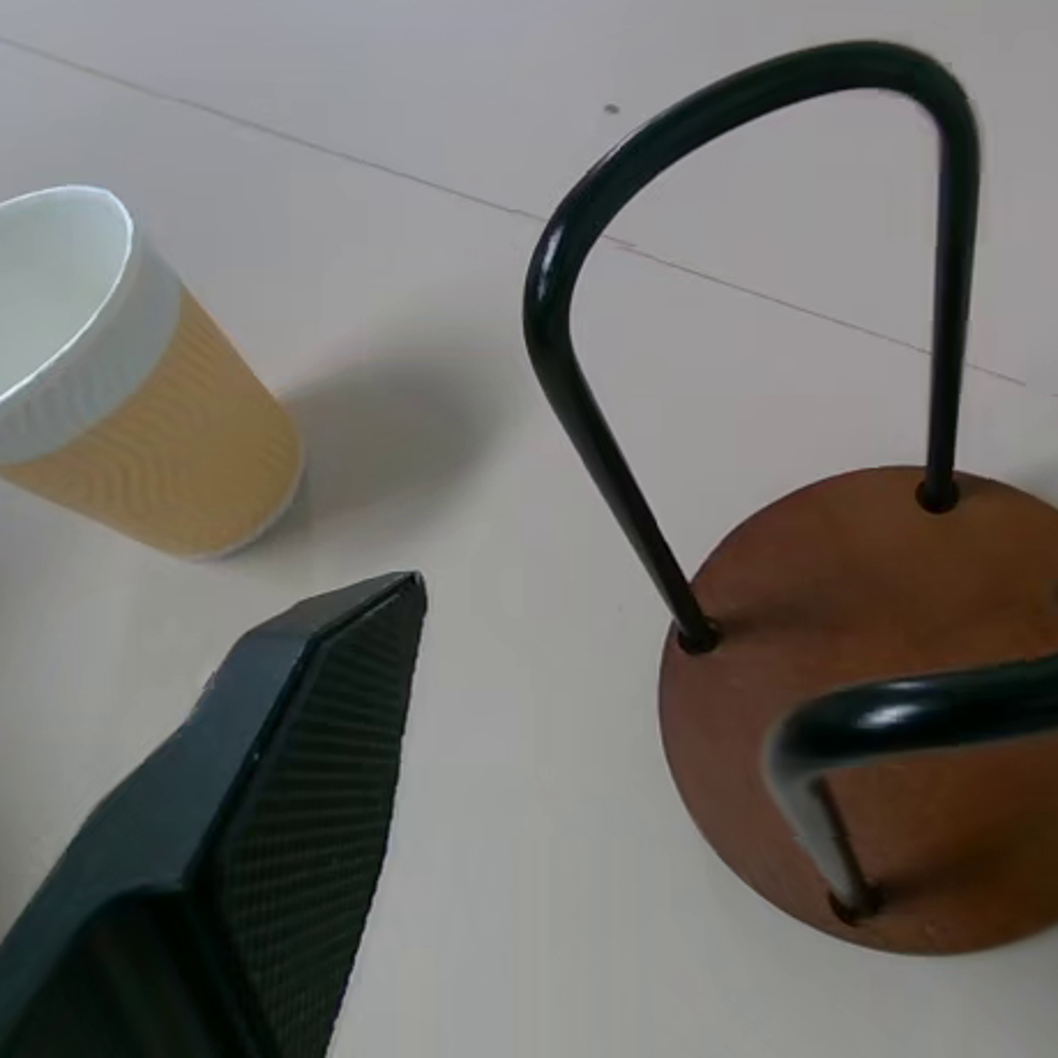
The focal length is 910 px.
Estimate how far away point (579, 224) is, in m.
0.107
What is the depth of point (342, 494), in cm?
27.2
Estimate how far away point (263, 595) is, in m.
0.261
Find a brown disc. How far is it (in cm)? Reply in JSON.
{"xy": [844, 586], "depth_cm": 20.8}
